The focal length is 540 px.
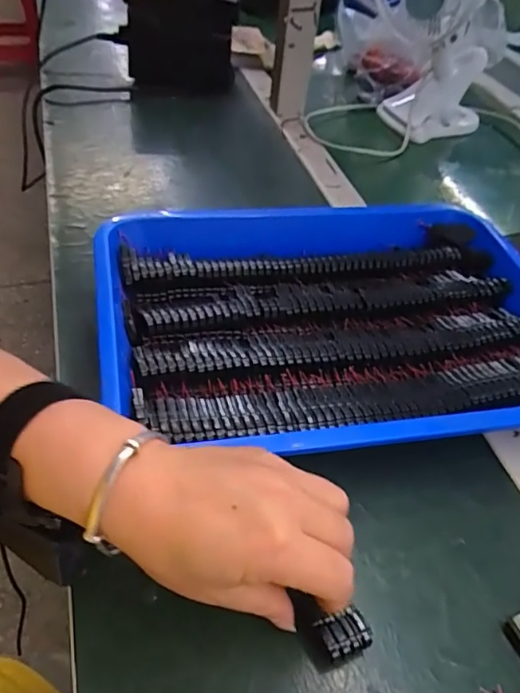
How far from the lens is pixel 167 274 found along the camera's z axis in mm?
449

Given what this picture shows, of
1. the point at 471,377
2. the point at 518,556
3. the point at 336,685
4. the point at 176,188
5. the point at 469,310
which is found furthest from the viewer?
the point at 176,188

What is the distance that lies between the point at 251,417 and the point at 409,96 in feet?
2.155

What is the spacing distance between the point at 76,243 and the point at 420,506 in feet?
1.253

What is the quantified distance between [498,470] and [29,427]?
30.2 centimetres

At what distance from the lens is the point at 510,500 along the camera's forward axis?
13.85 inches

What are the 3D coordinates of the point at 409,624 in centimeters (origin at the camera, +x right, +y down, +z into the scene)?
(8.4, 15.6, 28.7)

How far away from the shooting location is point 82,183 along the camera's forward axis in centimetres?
58.3

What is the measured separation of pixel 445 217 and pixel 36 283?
157.1 centimetres

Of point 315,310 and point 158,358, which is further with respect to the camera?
point 315,310

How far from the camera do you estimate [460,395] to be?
0.375 meters

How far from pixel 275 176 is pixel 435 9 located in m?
0.268

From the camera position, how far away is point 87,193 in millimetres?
567

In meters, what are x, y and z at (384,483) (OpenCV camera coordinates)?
(0.083, 0.093, 0.354)

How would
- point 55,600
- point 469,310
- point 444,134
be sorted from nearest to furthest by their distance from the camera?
point 469,310, point 444,134, point 55,600

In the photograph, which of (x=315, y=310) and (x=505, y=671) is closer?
(x=505, y=671)

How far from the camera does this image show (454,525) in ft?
1.105

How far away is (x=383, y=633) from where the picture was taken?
27.9 cm

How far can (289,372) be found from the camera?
1.263 ft

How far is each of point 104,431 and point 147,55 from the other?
809 millimetres

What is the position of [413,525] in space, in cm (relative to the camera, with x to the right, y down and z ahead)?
(9.8, 11.5, 33.5)

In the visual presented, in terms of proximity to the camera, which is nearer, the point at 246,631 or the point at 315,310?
the point at 246,631

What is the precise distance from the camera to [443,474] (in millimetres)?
365
